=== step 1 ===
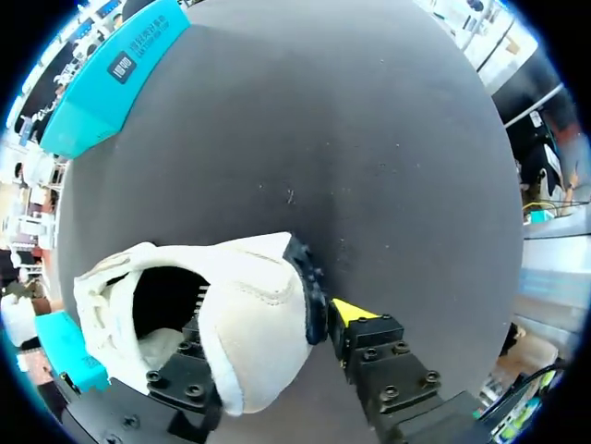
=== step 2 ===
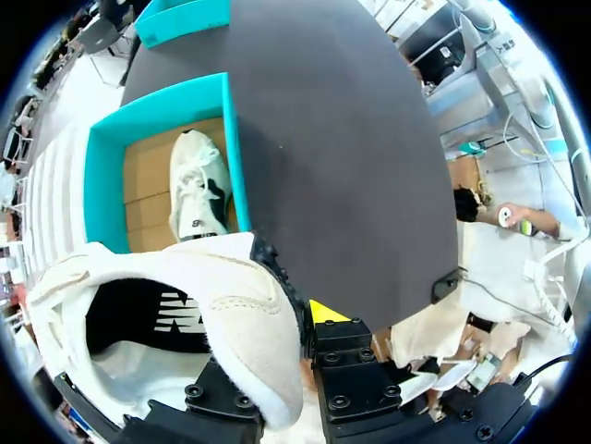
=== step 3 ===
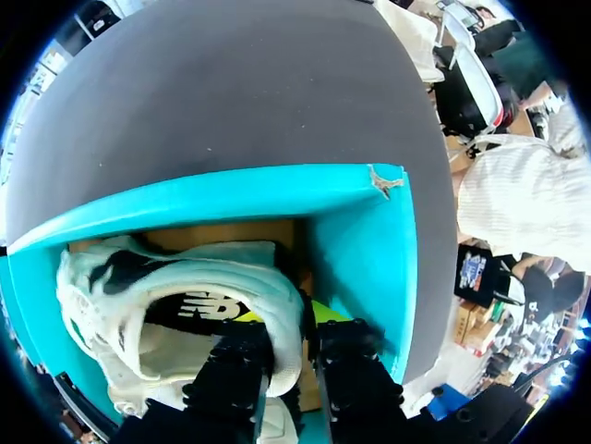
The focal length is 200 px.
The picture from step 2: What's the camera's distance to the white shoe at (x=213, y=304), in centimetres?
approximately 6.6 centimeters
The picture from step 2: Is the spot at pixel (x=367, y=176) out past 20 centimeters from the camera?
yes
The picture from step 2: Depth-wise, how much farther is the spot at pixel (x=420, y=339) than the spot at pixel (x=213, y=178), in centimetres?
approximately 62.1 centimeters
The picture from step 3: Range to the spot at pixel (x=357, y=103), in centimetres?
approximately 19.3 centimeters
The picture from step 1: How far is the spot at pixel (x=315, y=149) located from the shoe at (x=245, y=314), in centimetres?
approximately 14.8 centimeters
